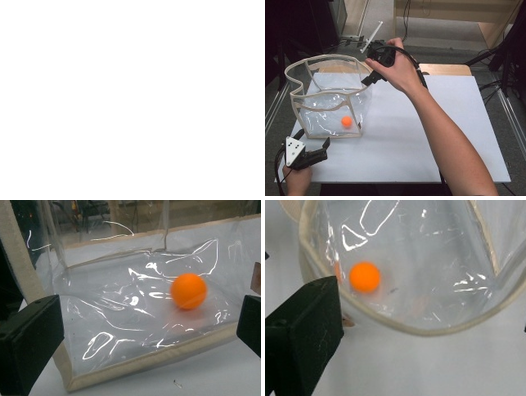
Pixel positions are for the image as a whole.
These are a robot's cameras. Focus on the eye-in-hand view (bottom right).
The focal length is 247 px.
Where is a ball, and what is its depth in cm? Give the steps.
Pixel: (364, 277)
Edge pixels: (364, 261), (364, 293)
Apparent size = 293 - 261 = 32 px
Real size ~ 4.1 cm
Depth = focal length * real size / apparent size = 247 * 4.1 / 32 = 31.6 cm
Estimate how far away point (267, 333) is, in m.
0.062
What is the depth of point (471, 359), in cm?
31.7
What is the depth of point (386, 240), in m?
0.358
